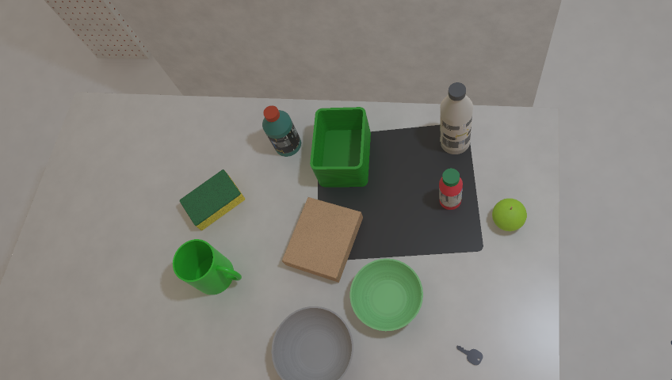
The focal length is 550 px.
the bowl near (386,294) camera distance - 1.014 metres.
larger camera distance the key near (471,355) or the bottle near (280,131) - The bottle.
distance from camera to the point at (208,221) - 1.125 metres.
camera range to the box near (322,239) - 1.049 metres.
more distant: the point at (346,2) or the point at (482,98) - The point at (482,98).
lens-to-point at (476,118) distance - 1.133 metres.
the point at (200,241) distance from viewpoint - 1.023 metres.
